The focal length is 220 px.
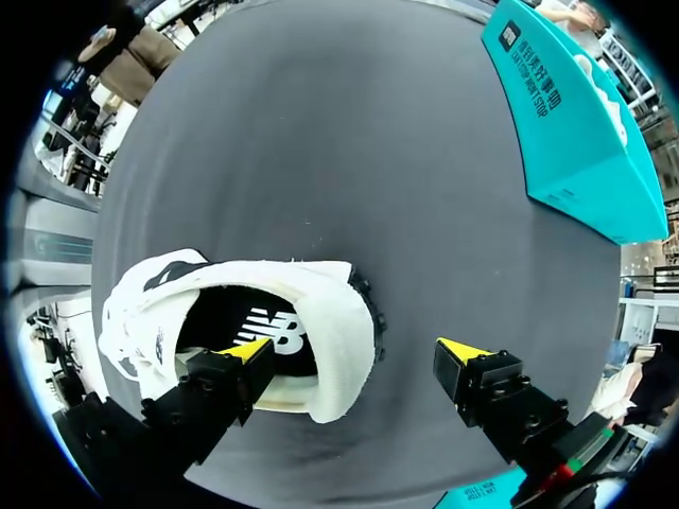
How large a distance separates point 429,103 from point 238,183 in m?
0.216

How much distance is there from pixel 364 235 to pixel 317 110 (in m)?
0.140

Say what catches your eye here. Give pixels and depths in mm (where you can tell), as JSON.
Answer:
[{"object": "white shoe", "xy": [337, 319]}, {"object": "dark insole", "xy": [228, 319], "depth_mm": 137}, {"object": "desk", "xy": [319, 139], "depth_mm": 185}]

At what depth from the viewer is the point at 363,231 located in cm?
18.1

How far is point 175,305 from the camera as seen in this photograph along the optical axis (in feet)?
0.283

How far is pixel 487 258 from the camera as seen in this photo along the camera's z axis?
18.1 cm

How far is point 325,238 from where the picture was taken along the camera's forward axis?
18.0 centimetres

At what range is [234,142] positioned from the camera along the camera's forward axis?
0.605ft

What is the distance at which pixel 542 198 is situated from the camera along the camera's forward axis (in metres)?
0.172

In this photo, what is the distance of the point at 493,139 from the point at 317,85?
20.6 centimetres

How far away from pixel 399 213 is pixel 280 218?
0.331 ft

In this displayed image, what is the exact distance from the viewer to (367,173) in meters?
0.184

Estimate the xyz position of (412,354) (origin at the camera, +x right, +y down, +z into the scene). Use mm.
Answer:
(48, 81, 176)

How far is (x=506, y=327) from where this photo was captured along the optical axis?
17.7cm

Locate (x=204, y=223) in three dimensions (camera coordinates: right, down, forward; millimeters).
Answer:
(-149, -37, 180)
